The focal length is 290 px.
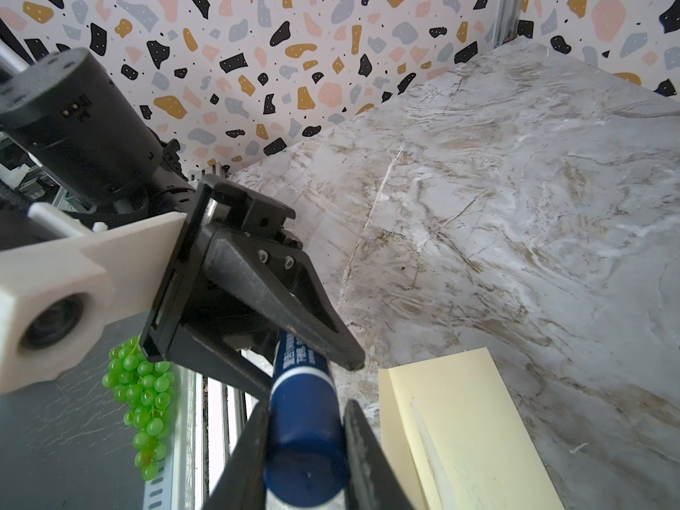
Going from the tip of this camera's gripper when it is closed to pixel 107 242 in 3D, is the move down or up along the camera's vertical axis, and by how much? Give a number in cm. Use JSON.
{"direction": "up", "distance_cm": 5.4}

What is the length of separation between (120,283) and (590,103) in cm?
67.6

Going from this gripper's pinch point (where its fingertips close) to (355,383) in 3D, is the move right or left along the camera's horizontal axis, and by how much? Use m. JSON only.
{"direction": "right", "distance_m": 0.029}

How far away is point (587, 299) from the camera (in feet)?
1.152

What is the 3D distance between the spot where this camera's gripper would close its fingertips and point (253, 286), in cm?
5.3

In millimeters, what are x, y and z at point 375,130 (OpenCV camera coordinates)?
(69, -243, 606)

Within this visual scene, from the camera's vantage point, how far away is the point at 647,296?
34.2 centimetres

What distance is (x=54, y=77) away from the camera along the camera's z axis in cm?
12.1

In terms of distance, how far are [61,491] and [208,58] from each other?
0.699 meters

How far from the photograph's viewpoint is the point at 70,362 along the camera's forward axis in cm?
8.6

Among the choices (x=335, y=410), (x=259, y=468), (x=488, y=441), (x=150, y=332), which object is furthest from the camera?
(x=488, y=441)

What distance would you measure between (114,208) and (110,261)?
94mm

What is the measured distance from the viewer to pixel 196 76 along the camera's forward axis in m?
0.554

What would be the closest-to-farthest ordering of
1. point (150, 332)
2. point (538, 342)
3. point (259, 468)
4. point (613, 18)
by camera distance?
point (259, 468)
point (150, 332)
point (538, 342)
point (613, 18)

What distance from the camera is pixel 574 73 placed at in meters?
0.561

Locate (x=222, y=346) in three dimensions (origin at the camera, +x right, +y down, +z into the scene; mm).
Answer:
(-57, 41, 132)

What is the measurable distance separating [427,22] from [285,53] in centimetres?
31.5

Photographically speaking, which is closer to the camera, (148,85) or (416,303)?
(416,303)

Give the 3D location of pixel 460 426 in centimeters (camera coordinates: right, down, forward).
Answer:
(11.8, 16.2, 30.6)

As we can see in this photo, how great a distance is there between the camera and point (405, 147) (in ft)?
1.826

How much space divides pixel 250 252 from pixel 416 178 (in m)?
0.431

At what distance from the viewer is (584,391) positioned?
12.06 inches

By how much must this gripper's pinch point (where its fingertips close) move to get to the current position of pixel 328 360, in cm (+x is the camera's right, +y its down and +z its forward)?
(0.7, -0.9, 2.5)

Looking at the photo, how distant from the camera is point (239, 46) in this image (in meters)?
0.549

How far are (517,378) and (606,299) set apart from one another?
0.131m

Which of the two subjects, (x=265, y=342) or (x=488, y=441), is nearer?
(x=265, y=342)

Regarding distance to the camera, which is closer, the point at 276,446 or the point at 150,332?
the point at 276,446
